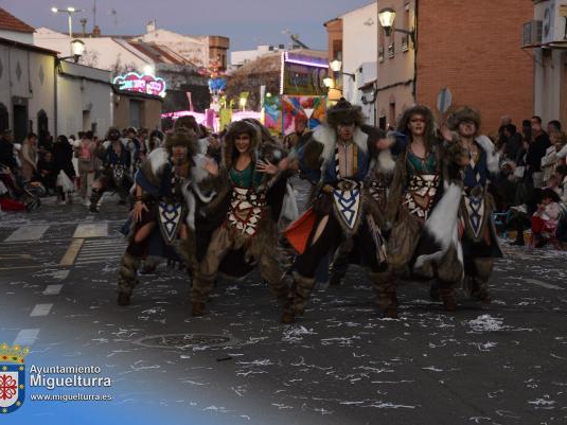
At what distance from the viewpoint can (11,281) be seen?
11.8 m

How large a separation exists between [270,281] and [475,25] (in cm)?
2690

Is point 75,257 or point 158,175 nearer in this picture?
point 158,175

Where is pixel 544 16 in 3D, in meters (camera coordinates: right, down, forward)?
(5.33, -4.01, 23.37)

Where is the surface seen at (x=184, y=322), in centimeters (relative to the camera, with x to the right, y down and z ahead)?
(-77, 87, 900)

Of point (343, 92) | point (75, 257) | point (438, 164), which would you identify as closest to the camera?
point (438, 164)

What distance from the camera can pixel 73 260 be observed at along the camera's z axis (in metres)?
13.8

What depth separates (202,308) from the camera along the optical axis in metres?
9.41

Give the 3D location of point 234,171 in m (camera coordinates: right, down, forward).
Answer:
(-0.40, -0.34, 9.42)

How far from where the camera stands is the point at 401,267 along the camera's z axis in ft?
30.8

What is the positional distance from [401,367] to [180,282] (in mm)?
4755

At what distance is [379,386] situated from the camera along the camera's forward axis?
21.7 ft

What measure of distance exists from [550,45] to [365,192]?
14454 millimetres

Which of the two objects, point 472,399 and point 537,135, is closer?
point 472,399

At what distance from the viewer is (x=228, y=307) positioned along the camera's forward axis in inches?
385

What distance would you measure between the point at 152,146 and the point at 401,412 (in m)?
17.5

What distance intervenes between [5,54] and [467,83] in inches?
538

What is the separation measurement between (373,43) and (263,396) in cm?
6079

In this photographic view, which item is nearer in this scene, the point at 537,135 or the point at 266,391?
the point at 266,391

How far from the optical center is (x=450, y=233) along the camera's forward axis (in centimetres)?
945

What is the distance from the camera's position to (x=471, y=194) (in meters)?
10.1

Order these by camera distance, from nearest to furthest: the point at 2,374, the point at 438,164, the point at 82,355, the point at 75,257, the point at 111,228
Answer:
the point at 2,374
the point at 82,355
the point at 438,164
the point at 75,257
the point at 111,228

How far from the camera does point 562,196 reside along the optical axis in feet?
53.7
